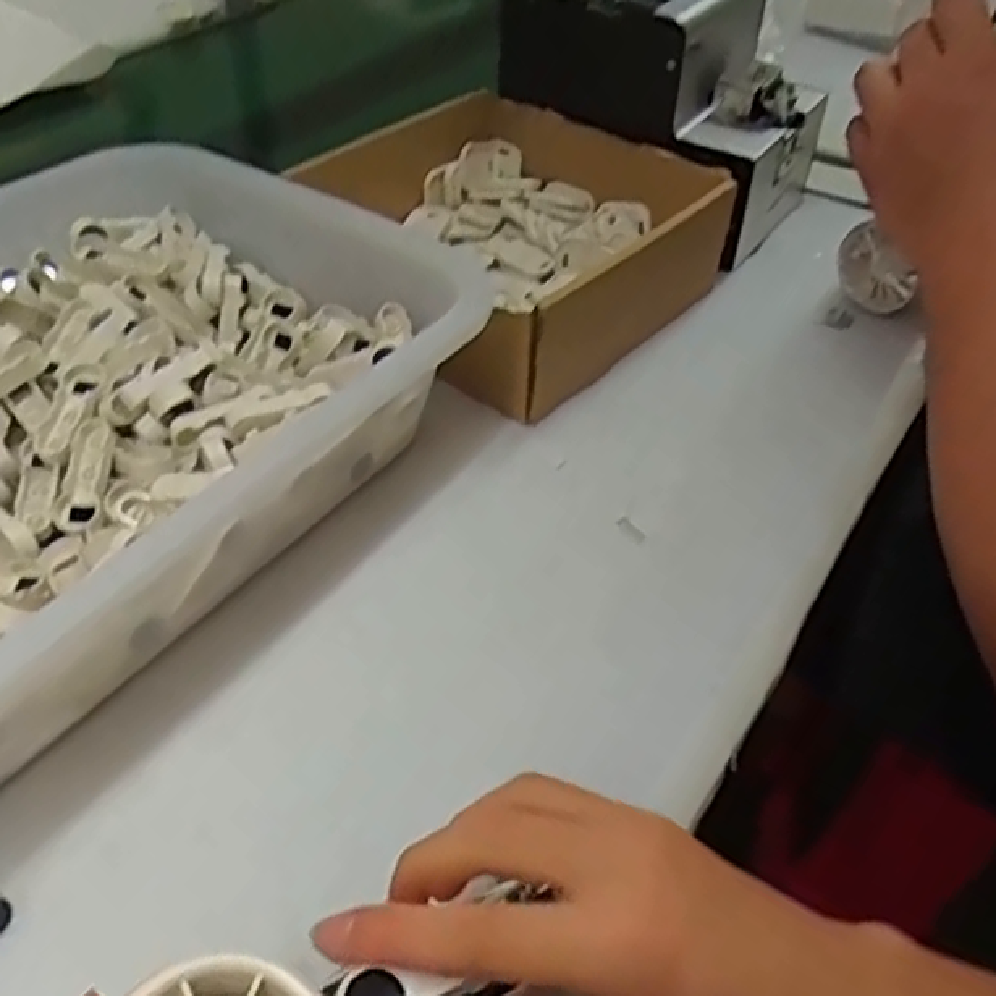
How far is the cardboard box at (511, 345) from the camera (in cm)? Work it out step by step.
Endpoints: (396, 122), (594, 381)
Actual size ≈ 19.4 cm
Size in the image = √((594 - 396)² + (381 - 122)²) = 326 px
Focal length ≈ 970 px
Distance = focal length · actual size / size in the image = 970 · 19.4 / 326 = 57.7 cm
